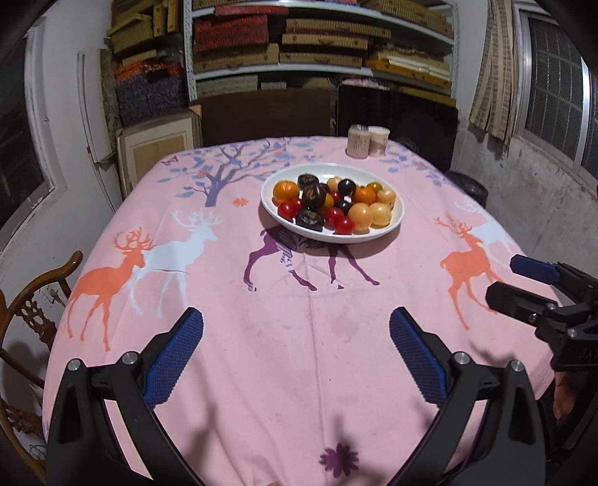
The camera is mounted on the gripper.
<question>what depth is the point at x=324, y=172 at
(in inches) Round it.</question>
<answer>19 in.</answer>
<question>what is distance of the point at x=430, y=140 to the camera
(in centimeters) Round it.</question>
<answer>138 cm.</answer>
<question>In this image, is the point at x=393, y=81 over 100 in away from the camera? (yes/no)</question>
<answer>No.</answer>
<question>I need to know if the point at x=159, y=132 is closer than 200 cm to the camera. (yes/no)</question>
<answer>Yes.</answer>
